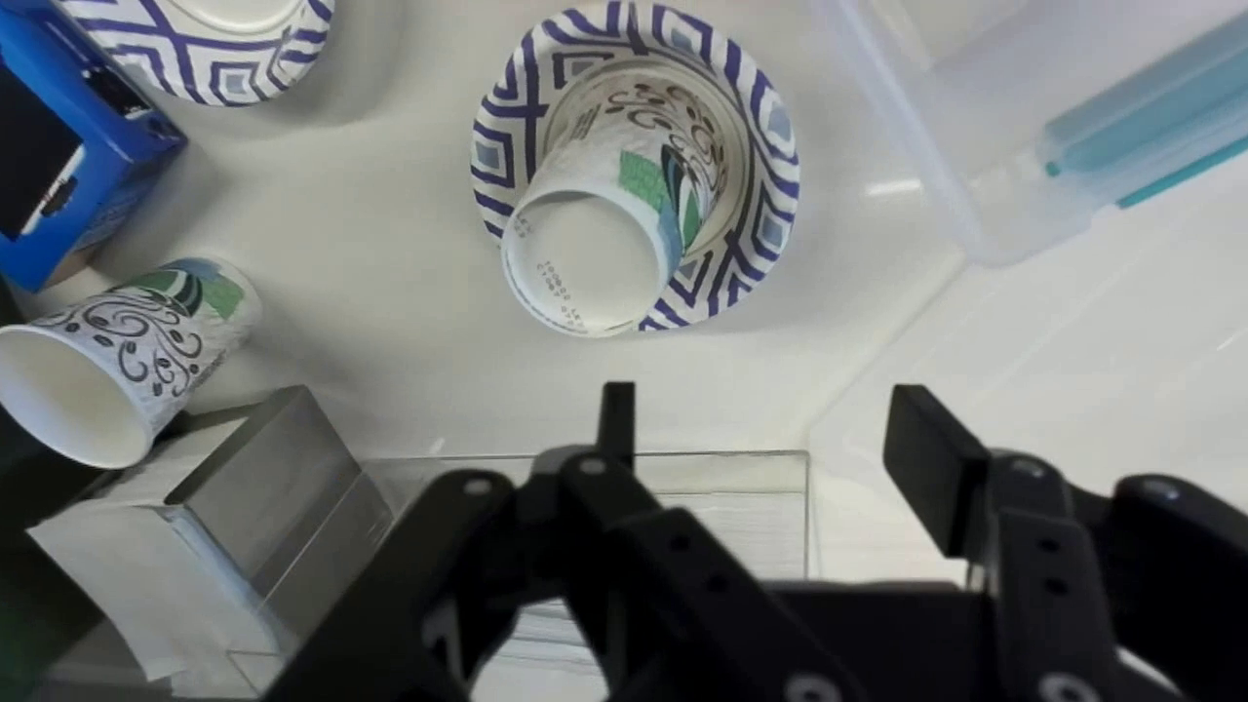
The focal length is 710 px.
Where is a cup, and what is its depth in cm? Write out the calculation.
Location: (105, 364)
Opposite edges: (106, 291), (160, 430)
Apparent span = sqrt((160 - 106)^2 + (430 - 291)^2) = 149 px
Physical span: about 7.8 cm
Depth = focal length * physical span / apparent span = 710 * 7.8 / 149 = 37.2 cm
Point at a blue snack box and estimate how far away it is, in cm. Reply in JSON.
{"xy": [93, 142], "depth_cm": 36.1}
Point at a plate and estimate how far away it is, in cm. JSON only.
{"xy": [222, 52], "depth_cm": 35.0}
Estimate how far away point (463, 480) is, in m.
0.115
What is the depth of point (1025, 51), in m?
0.292
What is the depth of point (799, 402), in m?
0.412
